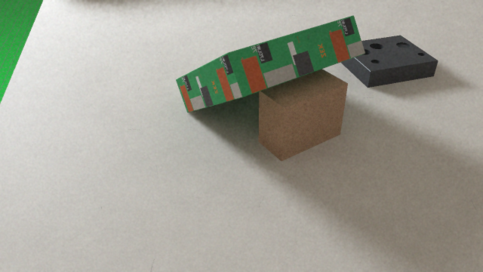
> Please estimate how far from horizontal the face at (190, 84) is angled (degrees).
90
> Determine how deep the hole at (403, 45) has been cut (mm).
3
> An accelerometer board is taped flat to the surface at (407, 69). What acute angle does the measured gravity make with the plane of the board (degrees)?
1
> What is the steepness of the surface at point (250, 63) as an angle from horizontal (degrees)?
56
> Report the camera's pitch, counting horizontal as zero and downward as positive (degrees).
36
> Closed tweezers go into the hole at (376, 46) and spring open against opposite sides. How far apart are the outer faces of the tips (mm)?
20
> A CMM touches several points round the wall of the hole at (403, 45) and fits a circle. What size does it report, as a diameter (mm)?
19
